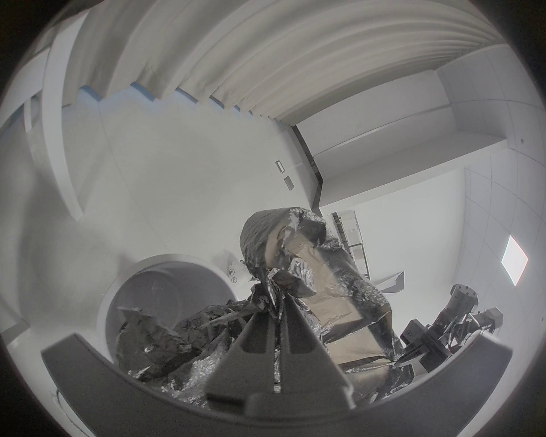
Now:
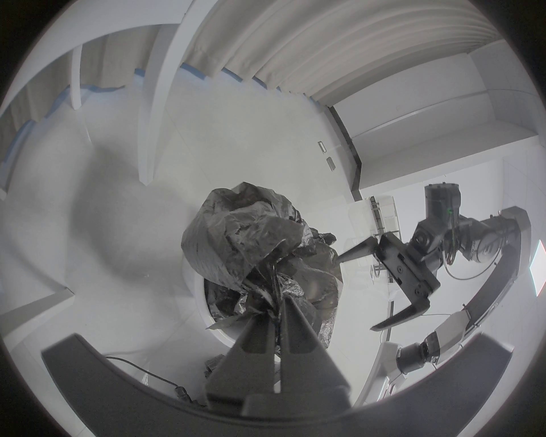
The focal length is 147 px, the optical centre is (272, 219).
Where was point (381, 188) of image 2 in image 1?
[343, 204]
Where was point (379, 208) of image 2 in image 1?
[341, 223]
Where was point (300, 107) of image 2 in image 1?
[260, 127]
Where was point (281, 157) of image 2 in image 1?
[230, 181]
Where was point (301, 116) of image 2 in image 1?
[259, 136]
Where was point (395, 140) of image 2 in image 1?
[356, 157]
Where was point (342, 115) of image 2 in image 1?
[304, 134]
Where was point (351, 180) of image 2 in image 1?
[311, 197]
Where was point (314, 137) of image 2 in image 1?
[272, 157]
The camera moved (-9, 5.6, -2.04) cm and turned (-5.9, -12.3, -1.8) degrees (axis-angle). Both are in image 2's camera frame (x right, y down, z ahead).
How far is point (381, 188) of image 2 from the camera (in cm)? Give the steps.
Match in image 1: (343, 204)
Lens distortion: too large to triangulate
Depth by eye ≈ 130.9 cm
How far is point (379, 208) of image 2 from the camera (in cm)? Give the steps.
Match in image 1: (341, 223)
Lens distortion: too large to triangulate
Depth by eye ≈ 227.5 cm
